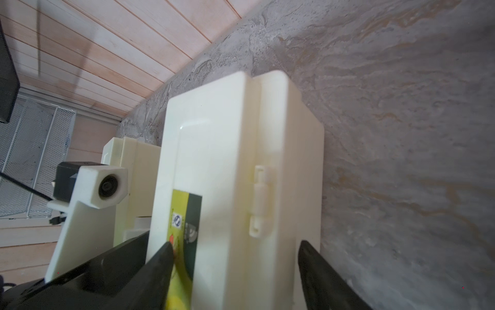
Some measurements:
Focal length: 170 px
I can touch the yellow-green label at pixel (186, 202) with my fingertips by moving 0.029 metres left, 0.021 metres up and 0.012 metres forward.
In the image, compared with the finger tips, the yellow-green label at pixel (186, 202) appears higher.
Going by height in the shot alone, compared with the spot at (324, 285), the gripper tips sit higher.
